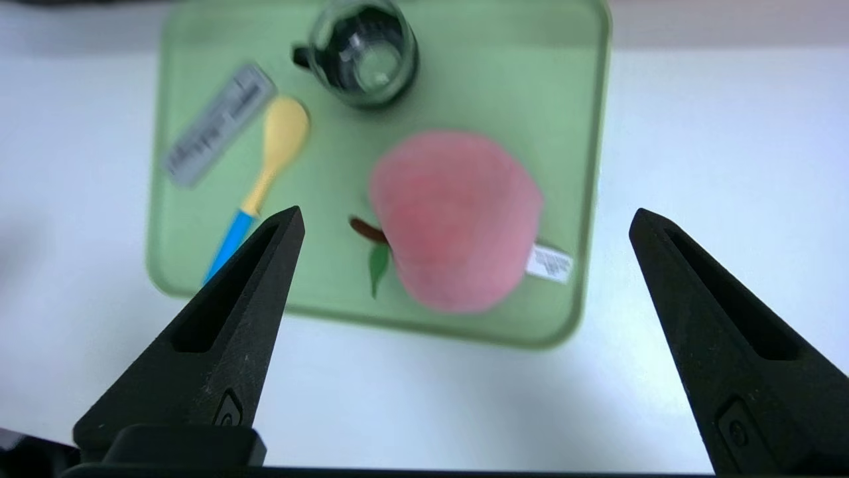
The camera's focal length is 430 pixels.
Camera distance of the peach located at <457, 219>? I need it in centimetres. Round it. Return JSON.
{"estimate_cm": 26}
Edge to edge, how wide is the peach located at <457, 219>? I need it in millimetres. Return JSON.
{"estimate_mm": 109}
